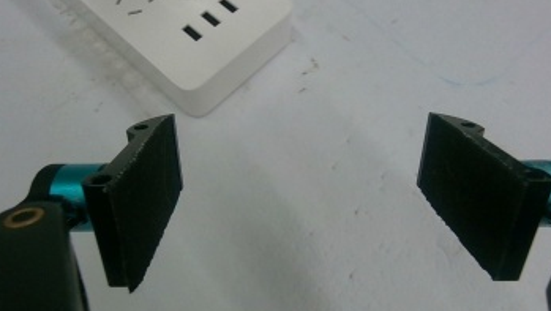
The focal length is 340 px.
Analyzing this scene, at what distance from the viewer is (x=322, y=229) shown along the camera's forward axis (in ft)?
0.599

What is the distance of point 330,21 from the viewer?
0.771 ft

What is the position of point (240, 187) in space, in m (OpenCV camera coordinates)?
(-0.019, 0.017, 0.189)

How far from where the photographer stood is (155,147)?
0.097 m

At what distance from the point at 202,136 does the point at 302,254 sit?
8.6 centimetres

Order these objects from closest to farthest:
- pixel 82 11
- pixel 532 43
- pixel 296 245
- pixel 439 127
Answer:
pixel 439 127
pixel 296 245
pixel 82 11
pixel 532 43

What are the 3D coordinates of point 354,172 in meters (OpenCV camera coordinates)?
(0.045, 0.010, 0.195)

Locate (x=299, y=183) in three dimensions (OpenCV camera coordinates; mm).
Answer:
(13, 16, 191)

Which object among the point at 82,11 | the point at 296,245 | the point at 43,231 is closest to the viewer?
the point at 43,231

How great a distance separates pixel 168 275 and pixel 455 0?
265 millimetres

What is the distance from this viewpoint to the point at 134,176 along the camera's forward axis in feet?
0.274

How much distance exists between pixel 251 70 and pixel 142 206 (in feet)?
0.457

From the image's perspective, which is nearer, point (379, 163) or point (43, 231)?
point (43, 231)

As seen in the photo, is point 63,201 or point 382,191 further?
point 382,191

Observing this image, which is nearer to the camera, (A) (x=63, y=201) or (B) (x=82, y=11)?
(A) (x=63, y=201)

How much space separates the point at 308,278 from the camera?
0.568 feet

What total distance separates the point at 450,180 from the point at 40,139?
0.680ft

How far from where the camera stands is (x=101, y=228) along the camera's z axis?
0.075 meters

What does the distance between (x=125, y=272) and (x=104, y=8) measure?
17.1cm

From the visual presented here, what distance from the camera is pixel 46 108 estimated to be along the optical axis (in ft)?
0.656

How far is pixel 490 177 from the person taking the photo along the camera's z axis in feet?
0.273

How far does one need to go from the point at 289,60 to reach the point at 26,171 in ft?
0.543

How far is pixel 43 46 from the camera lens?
0.216 m
